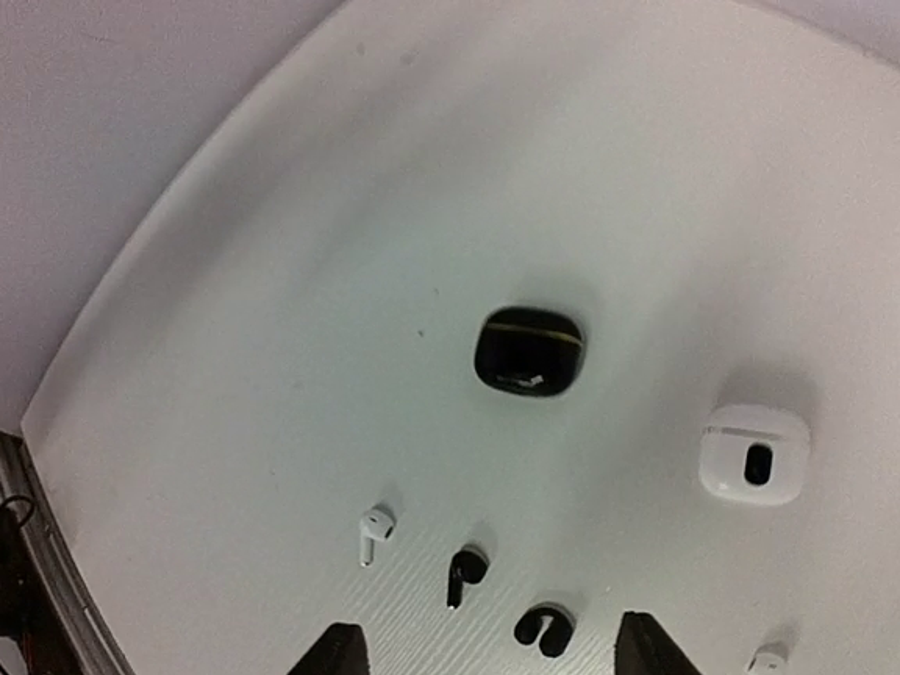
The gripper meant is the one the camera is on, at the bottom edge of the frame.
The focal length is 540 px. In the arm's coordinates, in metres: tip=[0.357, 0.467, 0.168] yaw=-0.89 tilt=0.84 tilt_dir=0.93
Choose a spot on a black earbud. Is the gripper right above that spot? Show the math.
Black earbud: pixel (553, 644)
Spot straight below the gripper: (577, 593)
Error right in the image ≈ -0.012 m
Error up in the image ≈ -0.024 m
Image right, in the arm's axes = (cos(yaw), sin(yaw)) = (cos(-0.89), sin(-0.89)) = (0.629, -0.777)
Image up, in the arm's axes = (-sin(yaw), cos(yaw)) = (0.777, 0.629)
Move = error right * image right + error up * image up = -0.012 * (0.629, -0.777) + (-0.024) * (0.777, 0.629) = (-0.026, -0.006) m
Goal = tip + move = (0.357, 0.467) + (-0.026, -0.006) = (0.331, 0.461) m
Length of the move = sqrt((-0.026)^2 + (-0.006)^2) = 0.027 m
Lined up (within 0.02 m)? 0.027 >= 0.02, so no
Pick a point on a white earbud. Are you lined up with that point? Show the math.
White earbud: pixel (377, 522)
Spot straight below the gripper: (577, 593)
Error right in the image ≈ -0.103 m
Error up in the image ≈ 0.038 m
Image right, in the arm's axes = (cos(yaw), sin(yaw)) = (cos(-0.89), sin(-0.89)) = (0.629, -0.777)
Image up, in the arm's axes = (-sin(yaw), cos(yaw)) = (0.777, 0.629)
Move = error right * image right + error up * image up = -0.103 * (0.629, -0.777) + 0.038 * (0.777, 0.629) = (-0.035, 0.104) m
Goal = tip + move = (0.357, 0.467) + (-0.035, 0.104) = (0.322, 0.571) m
Length of the move = sqrt((-0.035)^2 + 0.104^2) = 0.110 m
Lined up (within 0.02 m)? 0.110 >= 0.02, so no
